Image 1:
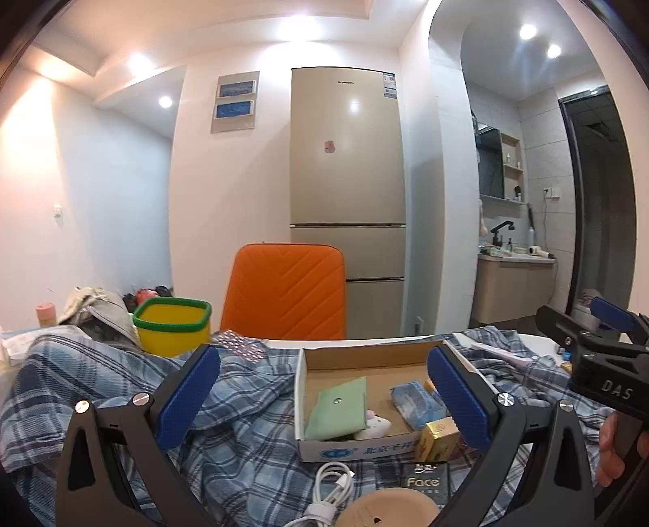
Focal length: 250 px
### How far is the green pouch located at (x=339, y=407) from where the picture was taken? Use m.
About 0.254 meters.

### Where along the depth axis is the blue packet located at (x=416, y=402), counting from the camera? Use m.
About 0.255 meters.

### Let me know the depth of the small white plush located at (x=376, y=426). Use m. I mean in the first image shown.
About 0.223 meters.

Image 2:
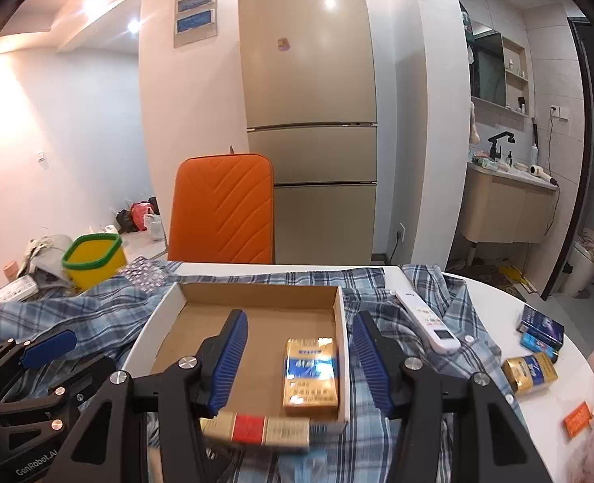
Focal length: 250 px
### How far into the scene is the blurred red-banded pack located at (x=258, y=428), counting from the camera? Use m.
About 0.146 meters.

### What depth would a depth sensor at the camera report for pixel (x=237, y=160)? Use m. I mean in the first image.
About 1.459 meters.

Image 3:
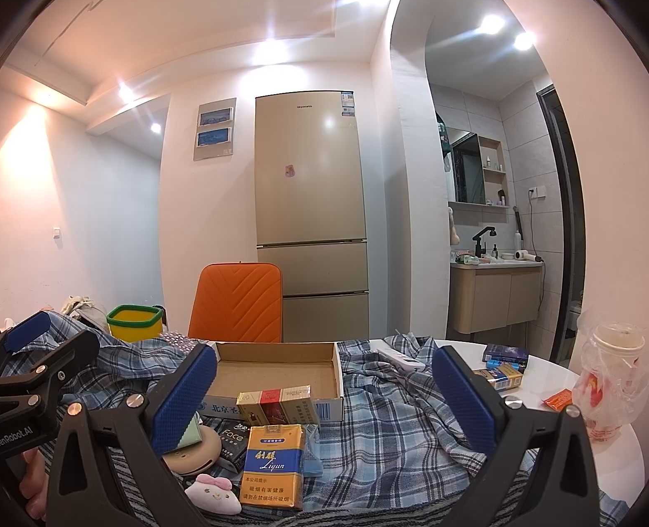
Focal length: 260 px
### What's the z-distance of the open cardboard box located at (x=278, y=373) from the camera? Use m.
About 0.414 meters.

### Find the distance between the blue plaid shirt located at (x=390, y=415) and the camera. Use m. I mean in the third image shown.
About 0.289 meters.

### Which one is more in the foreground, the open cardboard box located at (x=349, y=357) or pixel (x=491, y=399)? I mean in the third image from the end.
Pixel (x=491, y=399).

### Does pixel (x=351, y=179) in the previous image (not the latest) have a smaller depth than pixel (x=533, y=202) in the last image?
Yes.

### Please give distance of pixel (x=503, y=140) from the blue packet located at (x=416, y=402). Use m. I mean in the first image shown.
About 2.229 meters.

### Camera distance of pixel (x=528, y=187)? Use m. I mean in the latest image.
About 1.509 meters.

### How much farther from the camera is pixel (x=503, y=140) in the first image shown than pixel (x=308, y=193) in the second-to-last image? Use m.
0.438 meters.

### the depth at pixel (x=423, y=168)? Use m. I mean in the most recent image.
About 1.255 meters.

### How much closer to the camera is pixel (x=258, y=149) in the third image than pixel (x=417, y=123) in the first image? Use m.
0.188 meters.

